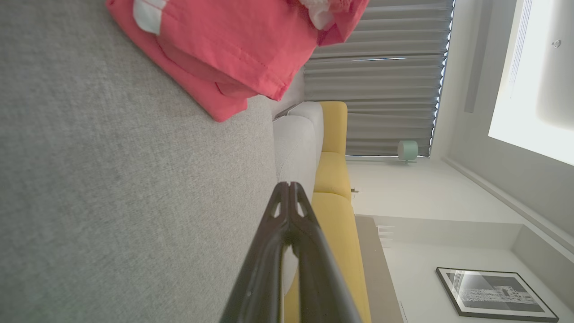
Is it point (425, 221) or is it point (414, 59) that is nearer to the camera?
point (425, 221)

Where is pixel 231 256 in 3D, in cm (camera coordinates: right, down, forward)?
(-5.8, 8.9, 22.9)

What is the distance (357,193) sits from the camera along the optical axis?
247.3 cm

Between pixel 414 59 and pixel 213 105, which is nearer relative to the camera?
pixel 213 105

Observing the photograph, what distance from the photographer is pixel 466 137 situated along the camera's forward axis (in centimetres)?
304.7

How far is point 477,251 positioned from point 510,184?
3.099ft

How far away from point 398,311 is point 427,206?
4.378ft

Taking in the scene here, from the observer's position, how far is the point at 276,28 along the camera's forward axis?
0.134m

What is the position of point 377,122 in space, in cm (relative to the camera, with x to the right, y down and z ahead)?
(146.9, -80.7, 355.8)

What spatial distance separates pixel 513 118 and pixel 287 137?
9.114 feet

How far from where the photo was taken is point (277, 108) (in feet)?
6.175

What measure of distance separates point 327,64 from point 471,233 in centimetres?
283.5

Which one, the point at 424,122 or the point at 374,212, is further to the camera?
the point at 424,122

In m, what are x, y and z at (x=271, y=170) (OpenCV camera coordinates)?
(-0.027, -0.002, 0.385)

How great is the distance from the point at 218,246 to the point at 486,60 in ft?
12.792

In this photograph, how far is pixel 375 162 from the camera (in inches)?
134.82

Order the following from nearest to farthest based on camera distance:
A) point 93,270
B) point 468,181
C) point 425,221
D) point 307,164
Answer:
point 93,270
point 307,164
point 425,221
point 468,181

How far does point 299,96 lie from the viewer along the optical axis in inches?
119.00

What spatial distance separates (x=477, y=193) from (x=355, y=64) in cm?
235.5

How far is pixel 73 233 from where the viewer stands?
0.310ft

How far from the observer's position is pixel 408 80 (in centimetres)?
326.9

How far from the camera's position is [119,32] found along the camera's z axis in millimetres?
107

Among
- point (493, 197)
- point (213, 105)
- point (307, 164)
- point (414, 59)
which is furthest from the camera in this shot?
point (414, 59)
